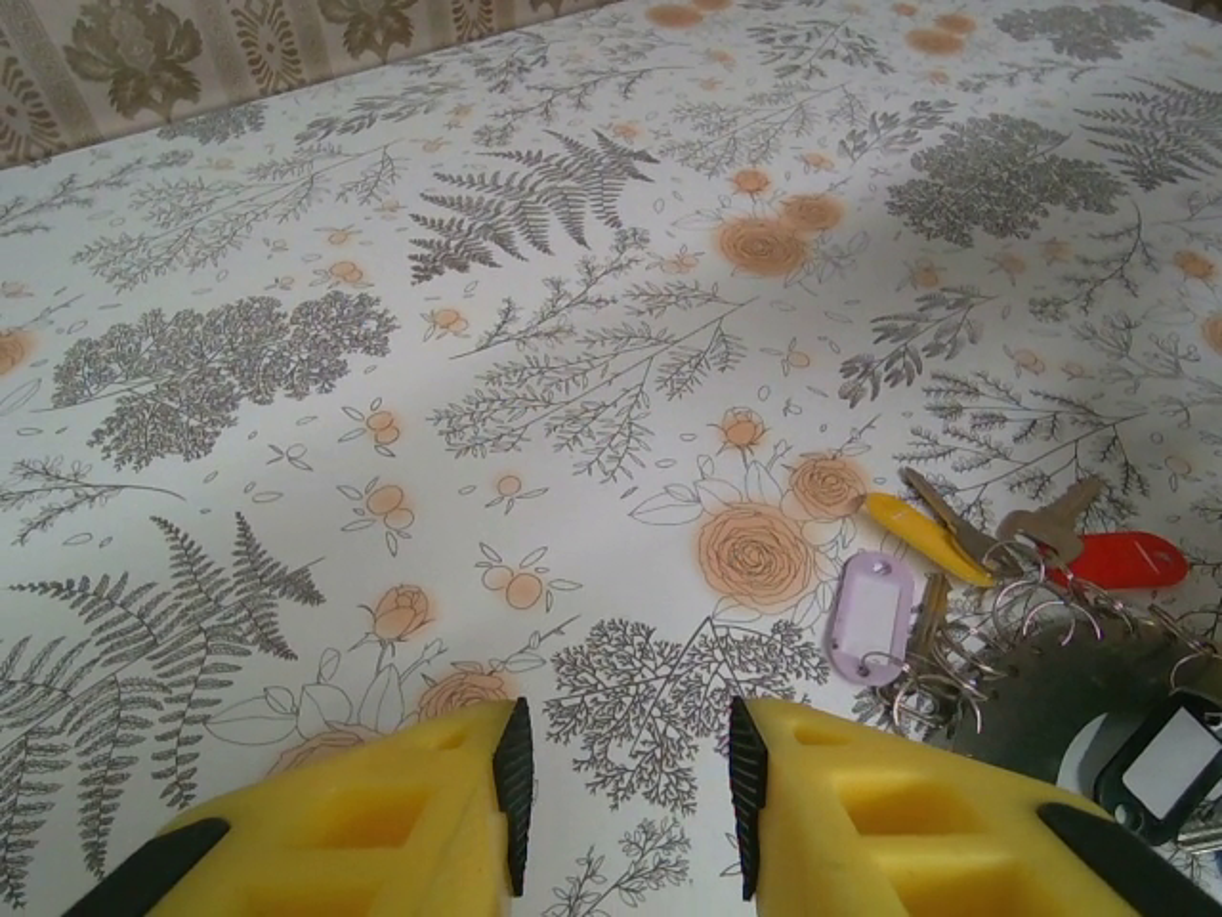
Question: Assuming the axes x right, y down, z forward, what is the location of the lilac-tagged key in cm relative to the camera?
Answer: (7.8, 5.6, 23.1)

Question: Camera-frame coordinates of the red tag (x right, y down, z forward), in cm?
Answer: (16.8, 3.3, 24.7)

